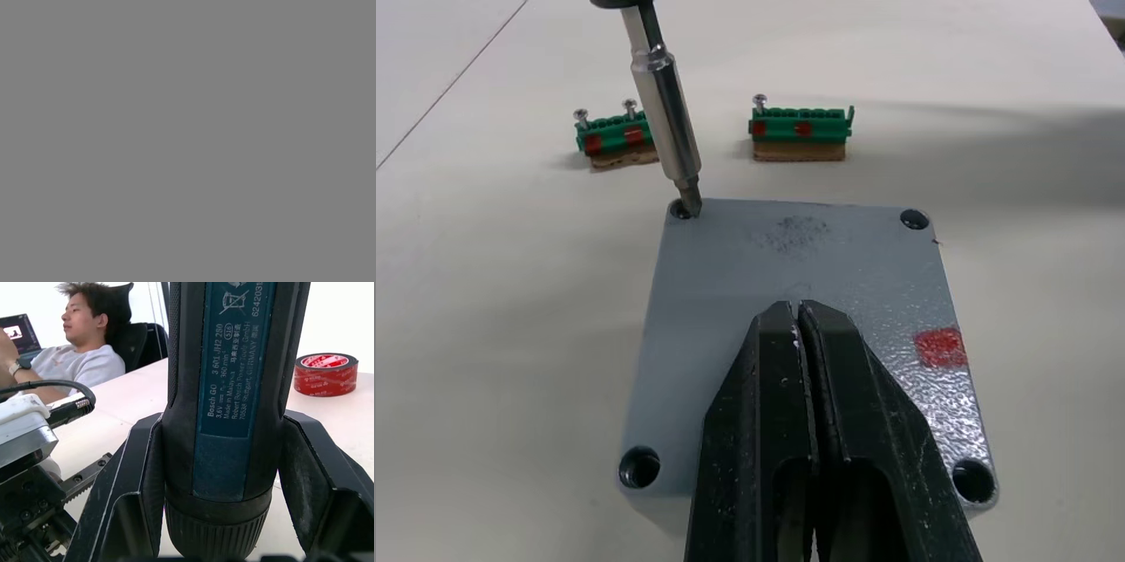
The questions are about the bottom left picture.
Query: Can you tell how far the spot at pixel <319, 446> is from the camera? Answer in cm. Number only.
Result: 6.5
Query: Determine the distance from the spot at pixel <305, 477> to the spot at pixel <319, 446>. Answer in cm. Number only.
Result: 0.9
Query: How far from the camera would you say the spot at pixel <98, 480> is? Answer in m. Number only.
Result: 0.064
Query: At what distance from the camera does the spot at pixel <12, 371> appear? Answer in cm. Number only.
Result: 85.6
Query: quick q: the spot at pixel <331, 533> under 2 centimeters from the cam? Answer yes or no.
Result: no
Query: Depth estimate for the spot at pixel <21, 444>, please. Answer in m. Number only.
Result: 0.103
